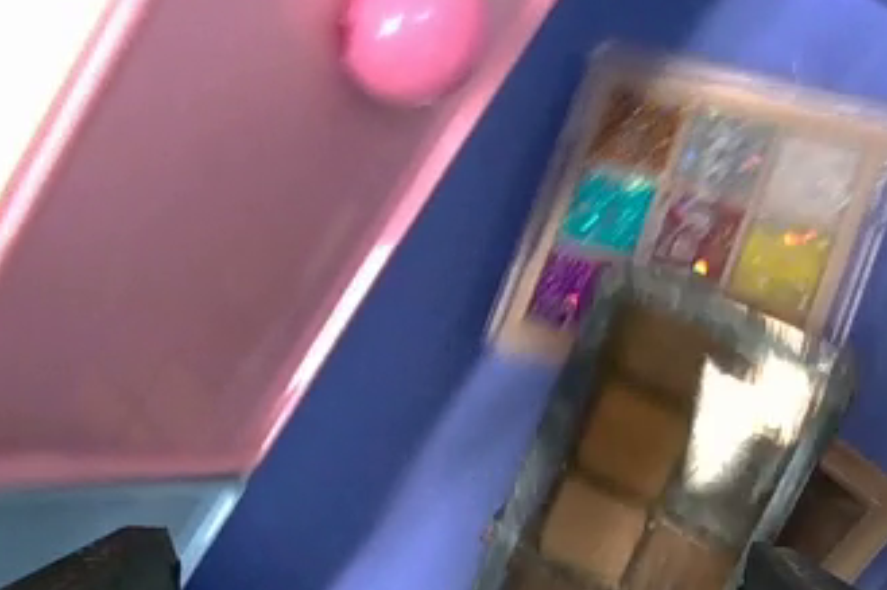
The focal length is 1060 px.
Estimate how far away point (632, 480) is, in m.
0.204
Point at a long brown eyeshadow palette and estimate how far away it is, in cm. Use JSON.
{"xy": [694, 410], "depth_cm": 19.9}
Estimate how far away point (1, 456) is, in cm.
12.9
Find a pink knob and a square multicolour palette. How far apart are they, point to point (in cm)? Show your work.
Pink knob: pixel (413, 20), depth ≈ 13.1 cm
Square multicolour palette: pixel (742, 181), depth ≈ 21.7 cm
Offset across the image ≈ 6.1 cm
Depth offset = 21.7 - 13.1 = 8.6 cm
Total distance = √(offset across the image² + depth offset²) = √(6.1² + 8.6²) = 10.5 cm
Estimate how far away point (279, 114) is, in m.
0.133
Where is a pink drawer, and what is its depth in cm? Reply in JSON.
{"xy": [208, 198], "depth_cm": 13.2}
